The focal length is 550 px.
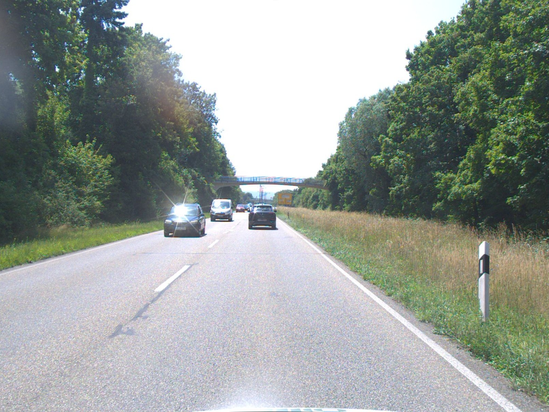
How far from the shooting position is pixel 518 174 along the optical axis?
24976 millimetres

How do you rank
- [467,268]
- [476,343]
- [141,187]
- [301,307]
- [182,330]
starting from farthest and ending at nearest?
[141,187], [467,268], [301,307], [182,330], [476,343]

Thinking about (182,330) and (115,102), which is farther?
(115,102)

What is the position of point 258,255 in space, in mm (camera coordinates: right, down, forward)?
(-489, 1445, 16991)

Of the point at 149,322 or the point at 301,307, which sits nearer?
the point at 149,322

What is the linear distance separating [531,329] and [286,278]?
18.5ft

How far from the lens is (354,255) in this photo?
16136 millimetres

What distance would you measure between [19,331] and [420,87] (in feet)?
137

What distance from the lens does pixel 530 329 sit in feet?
21.6

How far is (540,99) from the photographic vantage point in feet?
72.5

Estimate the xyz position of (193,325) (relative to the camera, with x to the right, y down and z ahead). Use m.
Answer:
(-1.02, 1.43, 6.97)

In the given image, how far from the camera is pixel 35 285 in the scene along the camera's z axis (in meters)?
10.4

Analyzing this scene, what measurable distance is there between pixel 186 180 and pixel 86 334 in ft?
223

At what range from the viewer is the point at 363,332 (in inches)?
267

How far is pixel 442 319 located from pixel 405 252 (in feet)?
25.5

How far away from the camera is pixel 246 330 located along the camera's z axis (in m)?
6.90

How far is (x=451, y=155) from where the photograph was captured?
1645 inches

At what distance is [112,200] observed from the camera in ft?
129

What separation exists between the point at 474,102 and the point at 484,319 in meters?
30.7

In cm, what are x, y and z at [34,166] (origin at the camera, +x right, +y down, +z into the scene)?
(-1373, -215, 3167)

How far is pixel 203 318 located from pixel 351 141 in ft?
195

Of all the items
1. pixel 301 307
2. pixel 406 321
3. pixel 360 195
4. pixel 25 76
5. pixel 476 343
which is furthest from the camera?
pixel 360 195

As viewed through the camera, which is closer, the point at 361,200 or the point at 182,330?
the point at 182,330
